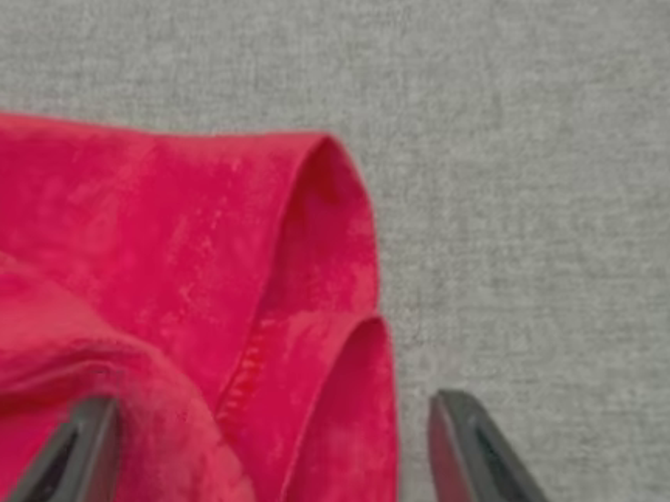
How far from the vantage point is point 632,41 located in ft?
0.537

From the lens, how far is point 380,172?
0.146 m

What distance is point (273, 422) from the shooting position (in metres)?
0.103

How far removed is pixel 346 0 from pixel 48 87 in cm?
6.8

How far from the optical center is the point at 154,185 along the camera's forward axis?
0.120 metres

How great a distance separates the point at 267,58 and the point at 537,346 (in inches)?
3.34

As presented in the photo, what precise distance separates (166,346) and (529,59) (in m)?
0.097

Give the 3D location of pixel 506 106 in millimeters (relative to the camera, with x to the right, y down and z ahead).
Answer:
(32, -27, 155)

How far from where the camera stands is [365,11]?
0.175 m

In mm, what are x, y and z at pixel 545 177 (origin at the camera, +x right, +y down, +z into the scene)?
(37, -13, 144)

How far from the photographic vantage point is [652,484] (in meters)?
0.110

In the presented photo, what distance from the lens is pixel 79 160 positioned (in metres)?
0.123

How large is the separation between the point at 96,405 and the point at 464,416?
0.047 m

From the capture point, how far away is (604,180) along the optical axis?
5.61 inches

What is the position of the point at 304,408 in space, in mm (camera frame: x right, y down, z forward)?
(-4, 21, 102)

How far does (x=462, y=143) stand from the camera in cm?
14.9
